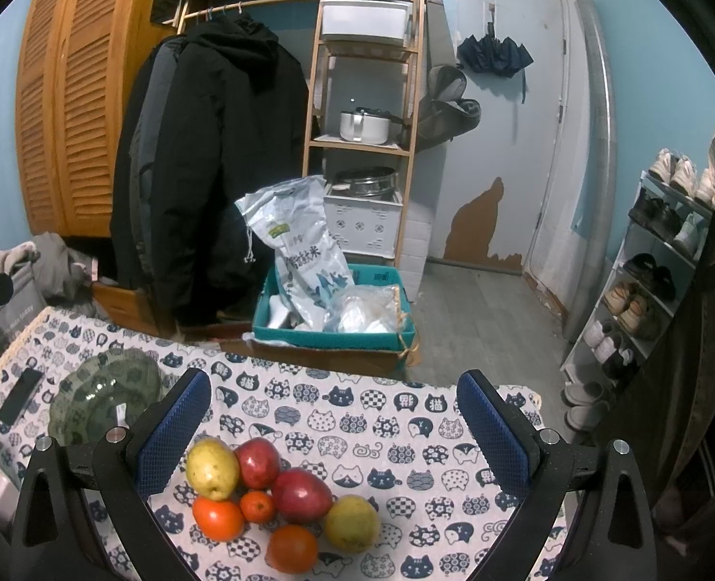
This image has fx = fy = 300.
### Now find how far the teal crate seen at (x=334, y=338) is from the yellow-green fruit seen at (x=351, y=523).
399 millimeters.

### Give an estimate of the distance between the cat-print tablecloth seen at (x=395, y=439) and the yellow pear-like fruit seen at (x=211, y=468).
270 millimeters.

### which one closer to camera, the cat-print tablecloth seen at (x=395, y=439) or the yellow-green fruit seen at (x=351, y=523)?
The yellow-green fruit.

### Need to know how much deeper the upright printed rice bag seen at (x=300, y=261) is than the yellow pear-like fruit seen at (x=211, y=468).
414 millimeters.

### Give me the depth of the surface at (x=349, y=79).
871 millimeters.

